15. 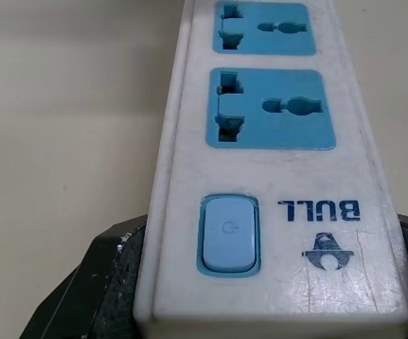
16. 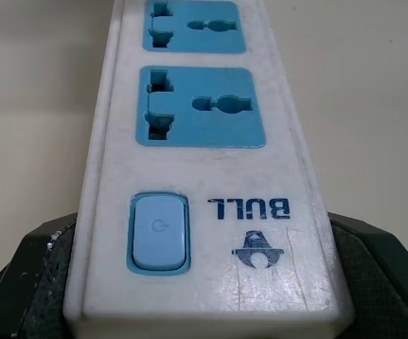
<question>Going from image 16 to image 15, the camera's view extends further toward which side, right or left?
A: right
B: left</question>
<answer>B: left</answer>
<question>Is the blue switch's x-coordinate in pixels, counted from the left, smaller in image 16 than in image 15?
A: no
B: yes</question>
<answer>B: yes</answer>
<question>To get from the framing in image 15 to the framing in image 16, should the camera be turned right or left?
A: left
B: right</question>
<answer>B: right</answer>
